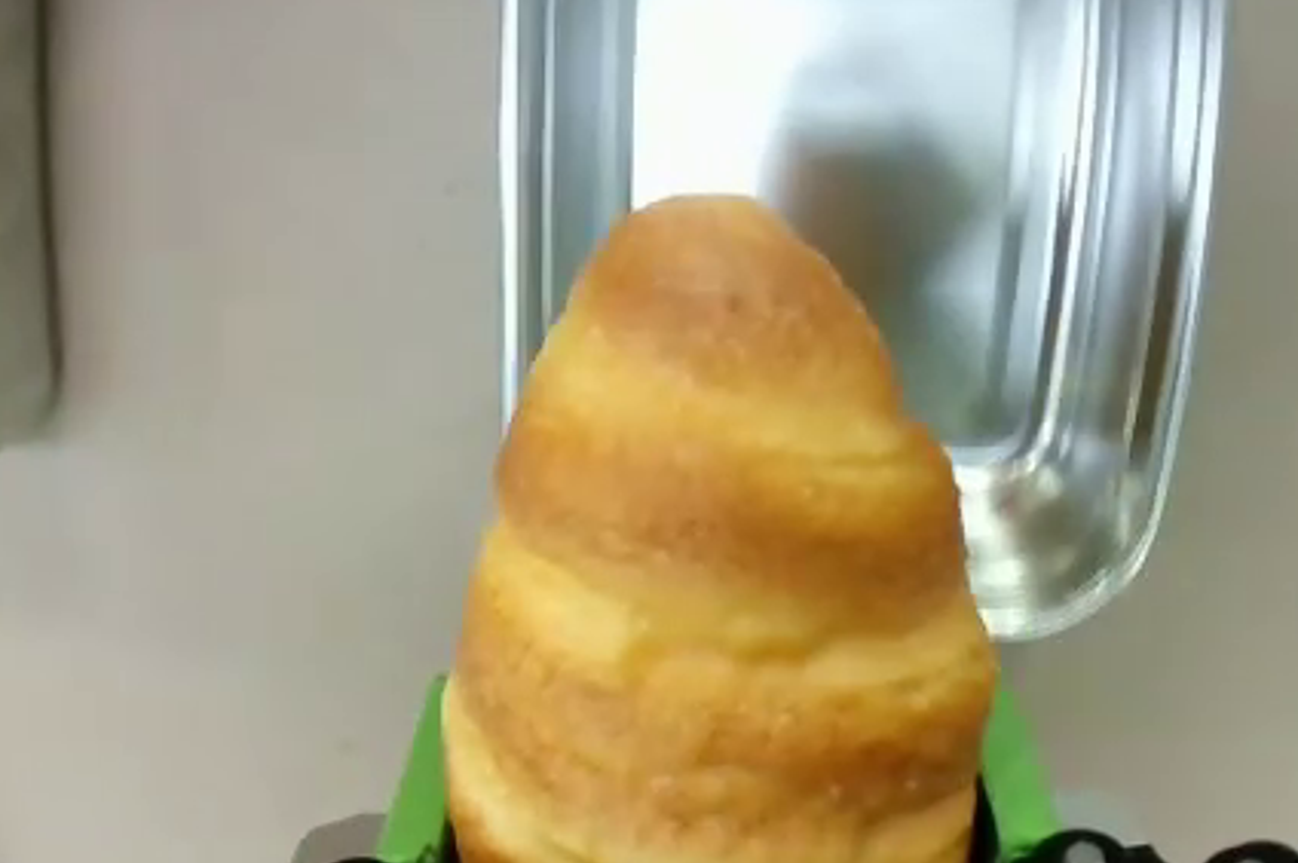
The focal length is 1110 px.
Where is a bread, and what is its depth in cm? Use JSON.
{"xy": [724, 687], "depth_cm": 9.6}
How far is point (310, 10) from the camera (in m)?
0.24
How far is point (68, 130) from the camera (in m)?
0.26
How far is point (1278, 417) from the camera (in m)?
0.24
